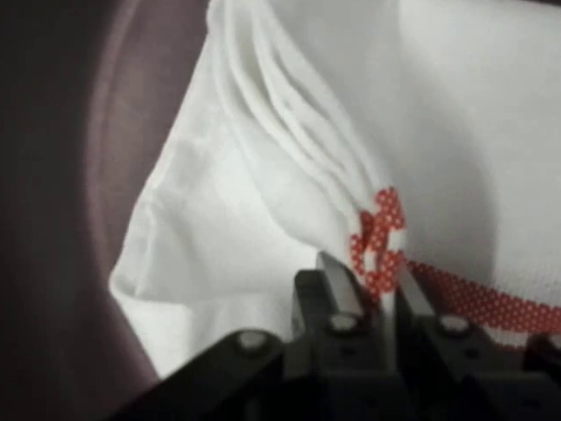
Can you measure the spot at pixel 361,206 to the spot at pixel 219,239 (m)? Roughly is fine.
0.04 metres

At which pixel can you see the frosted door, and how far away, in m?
not found

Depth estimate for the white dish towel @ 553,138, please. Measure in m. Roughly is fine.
0.17 metres

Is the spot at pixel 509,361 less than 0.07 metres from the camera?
no

